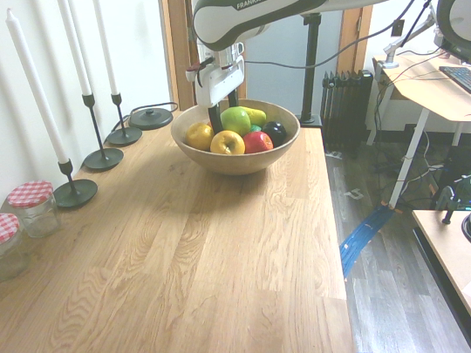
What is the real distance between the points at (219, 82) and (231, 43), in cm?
15.5
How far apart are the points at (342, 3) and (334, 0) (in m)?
0.016
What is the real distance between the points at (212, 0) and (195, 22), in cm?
4.9
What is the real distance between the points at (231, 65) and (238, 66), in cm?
7.7
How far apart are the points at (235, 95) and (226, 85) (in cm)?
7.5
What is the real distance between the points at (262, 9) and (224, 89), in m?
0.258
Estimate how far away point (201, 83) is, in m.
0.722
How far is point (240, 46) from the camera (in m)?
0.804
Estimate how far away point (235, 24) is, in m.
0.585
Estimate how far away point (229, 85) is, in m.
0.810
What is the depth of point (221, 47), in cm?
62.7
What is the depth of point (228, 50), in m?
0.745
